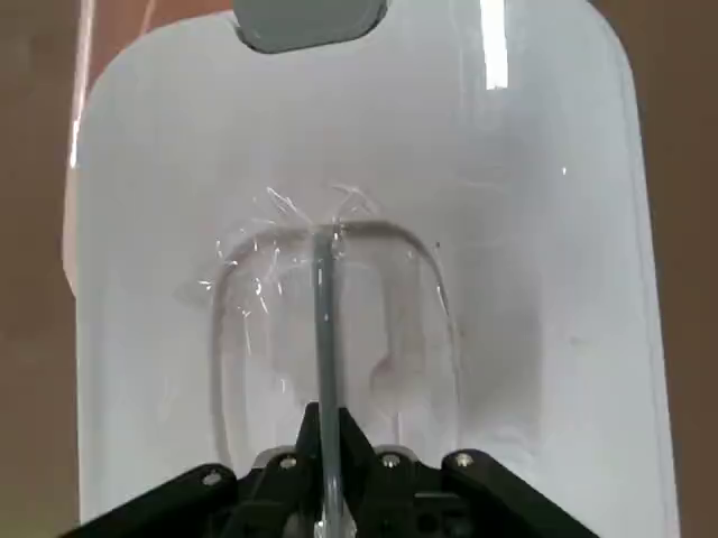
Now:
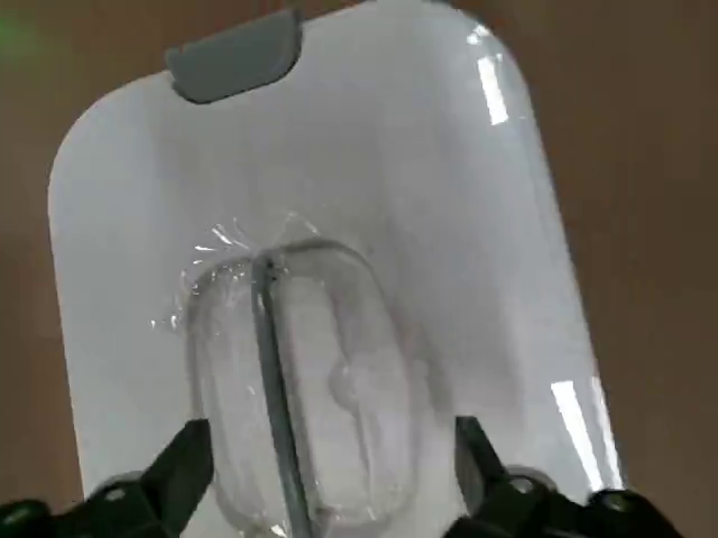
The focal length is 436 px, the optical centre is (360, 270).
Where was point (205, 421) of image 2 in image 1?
on the gripper
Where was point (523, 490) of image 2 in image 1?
on the gripper
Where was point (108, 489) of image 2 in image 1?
on the gripper
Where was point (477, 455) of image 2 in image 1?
on the gripper
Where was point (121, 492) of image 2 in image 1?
on the gripper
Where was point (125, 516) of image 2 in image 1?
on the gripper
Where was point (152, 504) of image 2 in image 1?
on the gripper
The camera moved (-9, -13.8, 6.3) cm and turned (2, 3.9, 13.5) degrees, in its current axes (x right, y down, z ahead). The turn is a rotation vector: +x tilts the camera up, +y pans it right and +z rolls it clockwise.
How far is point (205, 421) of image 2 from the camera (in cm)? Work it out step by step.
Match in image 1: it moves with the camera, so can't triangulate
Estimated depth ≈ 13.8 cm
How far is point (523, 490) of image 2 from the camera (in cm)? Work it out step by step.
Match in image 1: it moves with the camera, so can't triangulate
Estimated depth ≈ 9.5 cm
